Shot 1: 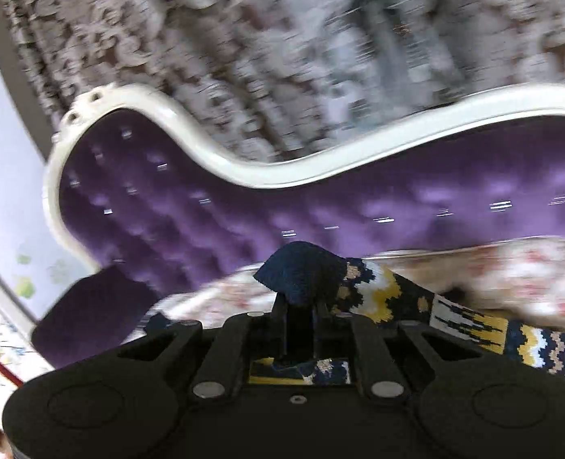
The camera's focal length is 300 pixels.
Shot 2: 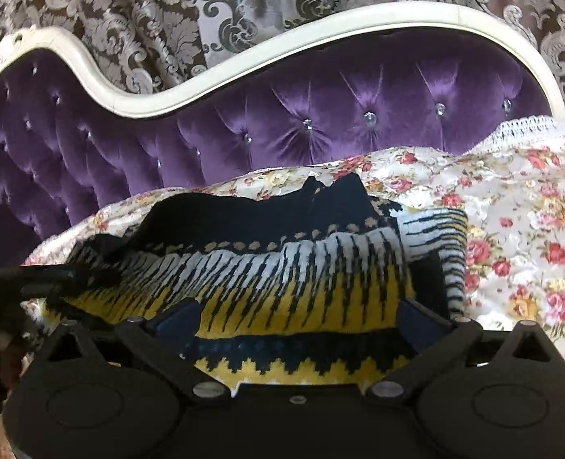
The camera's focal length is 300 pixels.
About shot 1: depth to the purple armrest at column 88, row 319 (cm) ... 58
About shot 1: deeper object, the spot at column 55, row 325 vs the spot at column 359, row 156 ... spot at column 55, row 325
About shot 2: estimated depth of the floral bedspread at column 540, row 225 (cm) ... 18
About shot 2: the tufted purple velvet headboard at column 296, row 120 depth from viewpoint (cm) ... 38
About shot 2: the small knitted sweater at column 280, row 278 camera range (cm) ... 20
